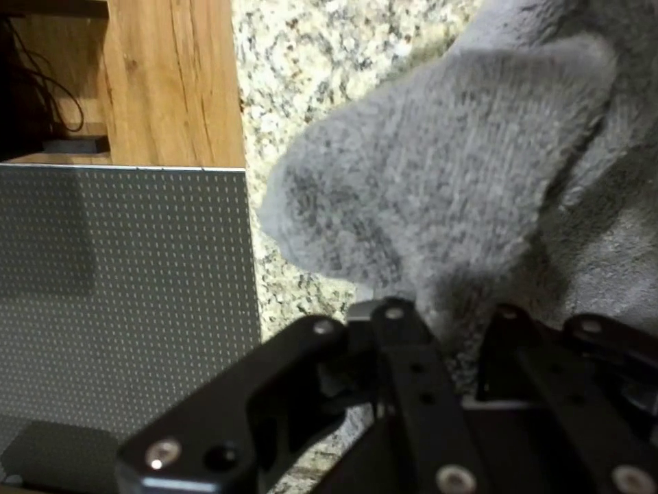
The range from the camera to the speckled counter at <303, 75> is 12.6 inches.
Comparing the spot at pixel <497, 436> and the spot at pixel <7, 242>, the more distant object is the spot at pixel <7, 242>.
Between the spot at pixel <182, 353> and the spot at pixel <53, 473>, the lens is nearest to the spot at pixel <182, 353>.
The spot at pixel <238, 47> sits 12.8 inches from the camera.
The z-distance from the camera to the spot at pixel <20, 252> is 61.2 inches.
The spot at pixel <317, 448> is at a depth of 14.0 inches.
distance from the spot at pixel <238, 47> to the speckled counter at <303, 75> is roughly 1.8 inches
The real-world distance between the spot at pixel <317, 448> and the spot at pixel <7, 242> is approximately 61.2 inches.
